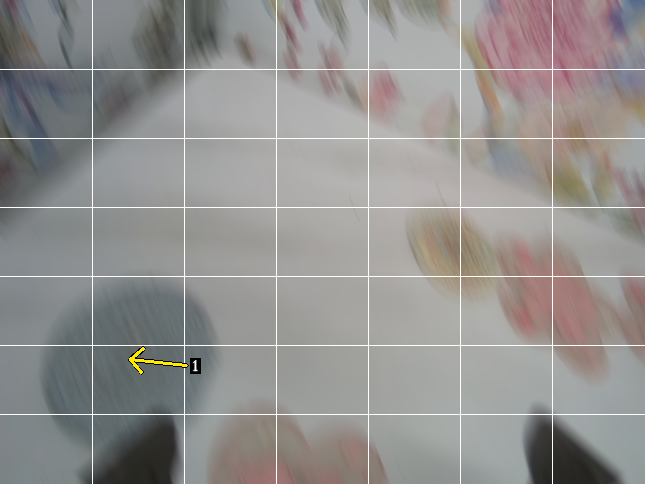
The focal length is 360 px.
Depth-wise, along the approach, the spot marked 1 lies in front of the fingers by 132 millimeters.
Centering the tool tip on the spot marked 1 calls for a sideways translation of 155 millimeters to the left.
